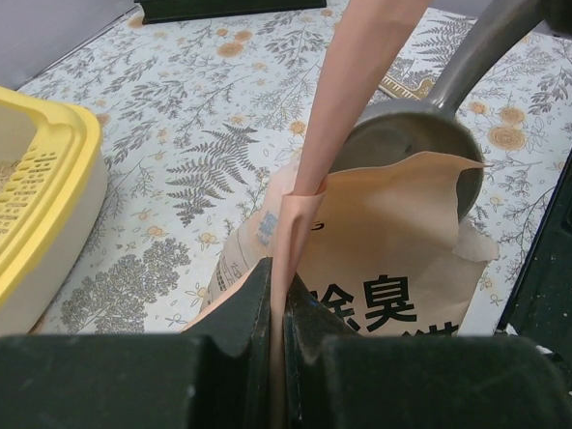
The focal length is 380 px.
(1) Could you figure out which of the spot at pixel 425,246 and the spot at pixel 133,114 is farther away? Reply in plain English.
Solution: Between the spot at pixel 425,246 and the spot at pixel 133,114, the object deeper in the scene is the spot at pixel 133,114.
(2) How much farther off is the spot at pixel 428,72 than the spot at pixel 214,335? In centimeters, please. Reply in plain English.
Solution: Seen from the camera, the spot at pixel 428,72 lies further off than the spot at pixel 214,335 by about 43.7 cm.
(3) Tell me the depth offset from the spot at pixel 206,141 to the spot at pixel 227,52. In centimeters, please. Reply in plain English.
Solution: The front-to-back separation from the spot at pixel 206,141 back to the spot at pixel 227,52 is 11.2 cm.
